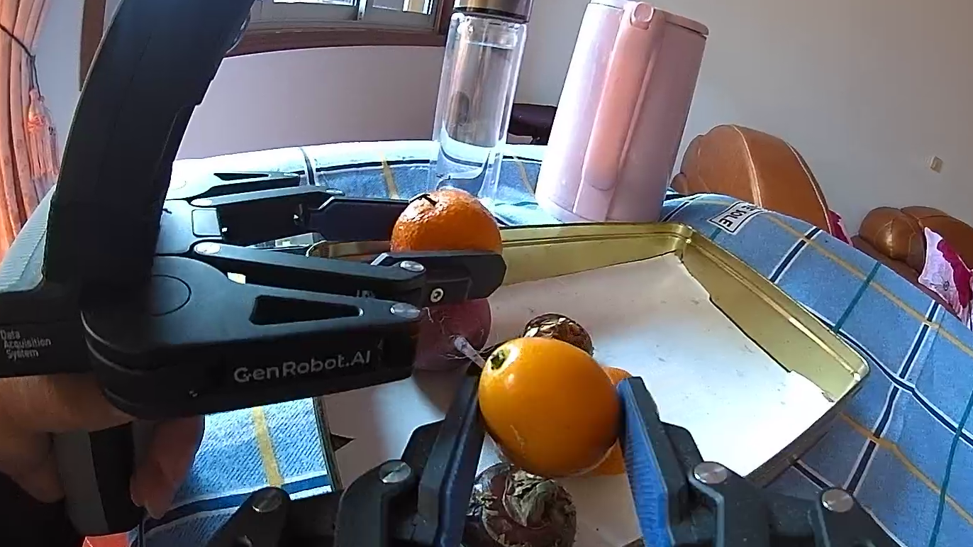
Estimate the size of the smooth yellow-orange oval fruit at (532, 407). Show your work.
Physical span: about 3.4 cm
Edges: (479, 407), (619, 407)
Span in the image = 619 - 479 = 140 px
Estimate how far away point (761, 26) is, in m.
1.879
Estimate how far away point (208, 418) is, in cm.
14.9
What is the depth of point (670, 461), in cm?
7.9
